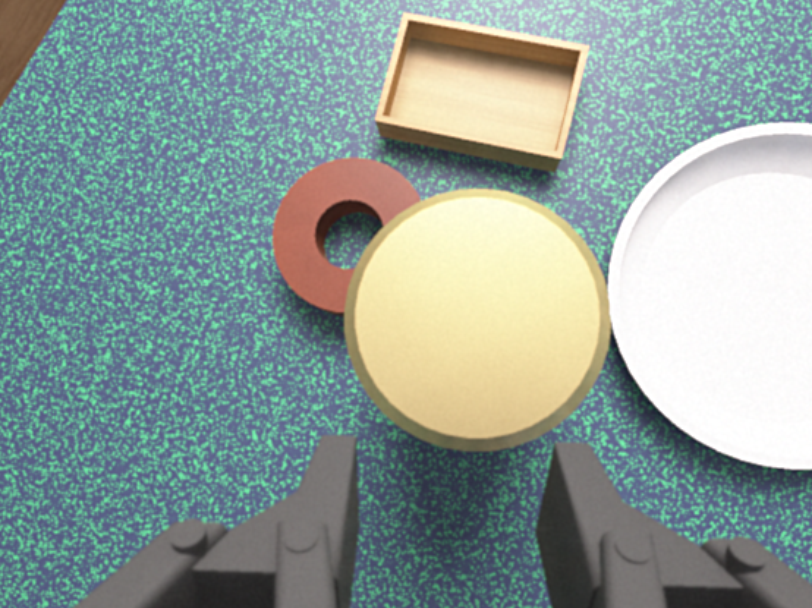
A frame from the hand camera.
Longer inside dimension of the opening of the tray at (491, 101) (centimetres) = 8.1 cm
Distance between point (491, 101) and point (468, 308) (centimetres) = 15.8 cm
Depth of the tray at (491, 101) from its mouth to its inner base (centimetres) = 1.4 cm
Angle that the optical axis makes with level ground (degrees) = 80°
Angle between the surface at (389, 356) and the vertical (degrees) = 90°
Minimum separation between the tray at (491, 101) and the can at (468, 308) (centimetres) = 5.3 cm
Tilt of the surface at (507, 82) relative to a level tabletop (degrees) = 0°
